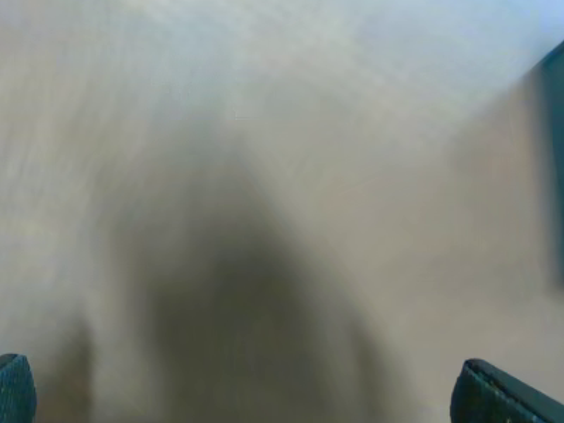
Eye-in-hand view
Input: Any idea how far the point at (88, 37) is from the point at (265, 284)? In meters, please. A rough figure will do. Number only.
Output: 0.14
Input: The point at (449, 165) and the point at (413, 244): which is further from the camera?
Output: point at (449, 165)
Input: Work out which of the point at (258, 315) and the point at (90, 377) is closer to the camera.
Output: point at (90, 377)
